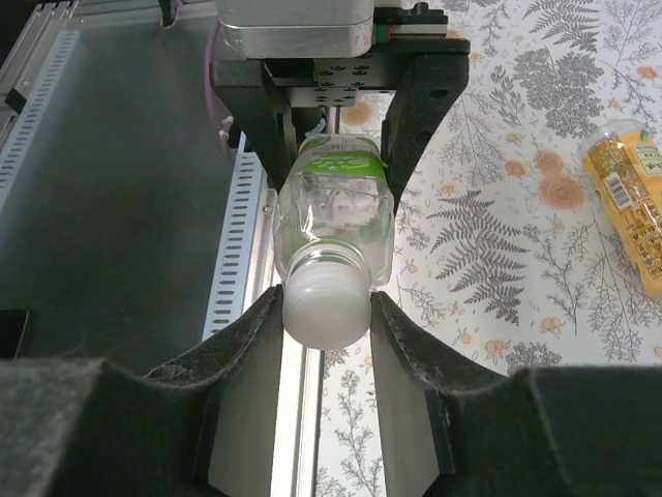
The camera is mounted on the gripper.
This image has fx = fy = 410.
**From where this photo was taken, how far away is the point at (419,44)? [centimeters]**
~15cm.

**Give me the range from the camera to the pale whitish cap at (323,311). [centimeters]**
~14cm.

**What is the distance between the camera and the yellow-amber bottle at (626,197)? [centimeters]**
~38cm.

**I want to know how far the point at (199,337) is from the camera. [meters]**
~0.44m.

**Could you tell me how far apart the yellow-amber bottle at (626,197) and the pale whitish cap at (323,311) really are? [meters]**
~0.38m.

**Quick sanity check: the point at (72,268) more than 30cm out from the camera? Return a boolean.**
True

